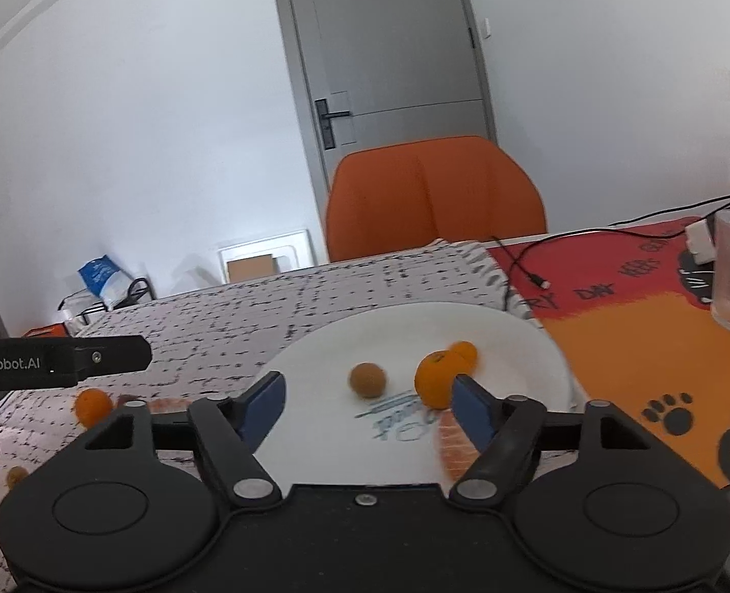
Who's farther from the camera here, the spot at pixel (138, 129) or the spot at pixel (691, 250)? The spot at pixel (138, 129)
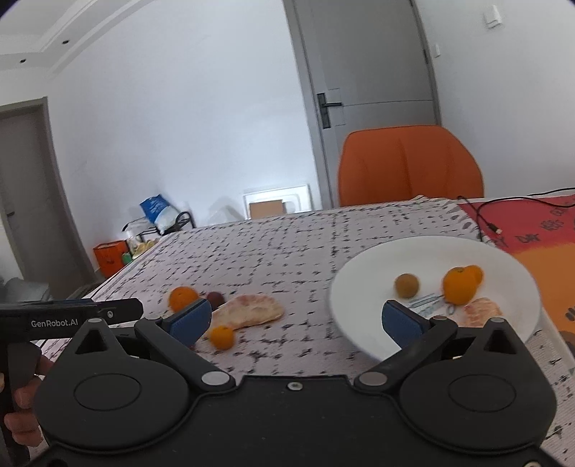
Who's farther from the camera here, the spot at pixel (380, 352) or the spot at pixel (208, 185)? The spot at pixel (208, 185)
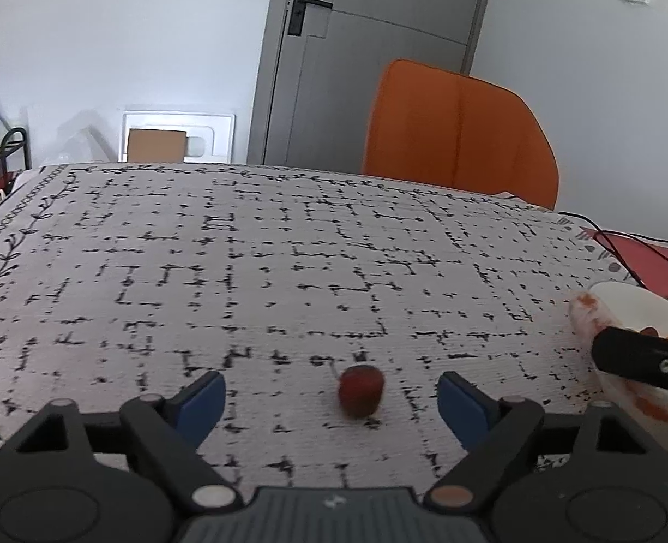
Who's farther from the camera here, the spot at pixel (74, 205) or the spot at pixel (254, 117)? The spot at pixel (254, 117)
